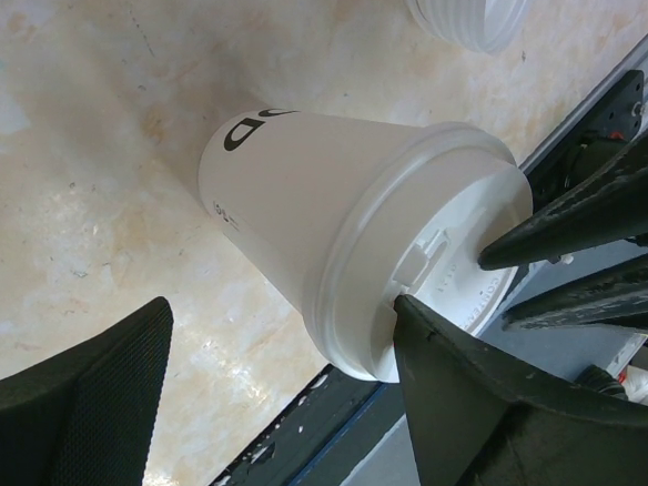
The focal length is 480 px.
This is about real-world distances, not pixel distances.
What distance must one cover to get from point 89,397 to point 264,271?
9.5 centimetres

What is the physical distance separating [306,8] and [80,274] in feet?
0.52

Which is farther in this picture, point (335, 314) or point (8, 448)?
point (335, 314)

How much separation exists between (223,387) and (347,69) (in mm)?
193

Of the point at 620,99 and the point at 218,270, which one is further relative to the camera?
the point at 620,99

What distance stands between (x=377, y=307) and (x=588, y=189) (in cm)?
7.0

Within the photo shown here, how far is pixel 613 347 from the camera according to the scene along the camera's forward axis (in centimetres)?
74.0

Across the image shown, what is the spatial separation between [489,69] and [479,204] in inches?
8.45

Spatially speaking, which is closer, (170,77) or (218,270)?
(170,77)

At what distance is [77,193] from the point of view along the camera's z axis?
0.611 feet

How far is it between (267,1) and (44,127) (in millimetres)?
108

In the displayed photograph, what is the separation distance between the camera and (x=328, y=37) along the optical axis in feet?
0.77

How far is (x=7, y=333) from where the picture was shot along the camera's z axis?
189 mm

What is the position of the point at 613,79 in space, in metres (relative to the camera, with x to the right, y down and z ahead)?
(0.245, -0.140, 0.430)

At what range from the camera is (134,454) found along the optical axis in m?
0.11

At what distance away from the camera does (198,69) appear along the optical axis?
0.20m

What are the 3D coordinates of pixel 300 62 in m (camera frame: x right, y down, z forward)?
(-0.012, -0.086, 0.230)

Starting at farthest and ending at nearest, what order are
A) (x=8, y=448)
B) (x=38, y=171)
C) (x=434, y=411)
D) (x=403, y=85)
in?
1. (x=403, y=85)
2. (x=38, y=171)
3. (x=434, y=411)
4. (x=8, y=448)

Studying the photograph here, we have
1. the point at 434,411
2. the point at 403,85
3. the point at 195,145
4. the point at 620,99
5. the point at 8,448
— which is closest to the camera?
the point at 8,448

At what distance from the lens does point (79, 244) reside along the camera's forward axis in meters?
0.19

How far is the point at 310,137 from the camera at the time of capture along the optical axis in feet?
0.56

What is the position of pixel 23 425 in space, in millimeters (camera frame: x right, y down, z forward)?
(-41, 25, 62)

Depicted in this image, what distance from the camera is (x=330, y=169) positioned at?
0.492ft
